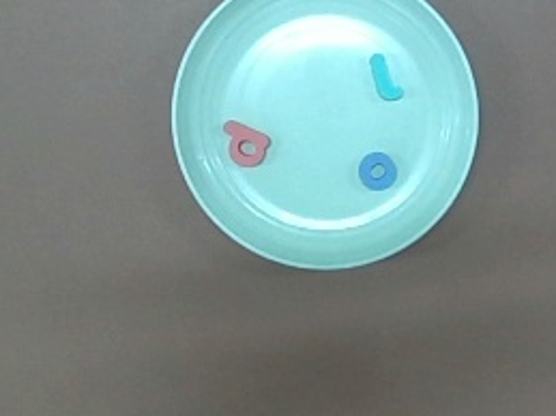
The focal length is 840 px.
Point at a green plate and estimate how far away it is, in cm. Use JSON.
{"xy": [325, 119], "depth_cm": 55.5}
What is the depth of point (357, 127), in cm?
55.6
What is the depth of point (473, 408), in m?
0.584
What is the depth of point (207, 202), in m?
0.545
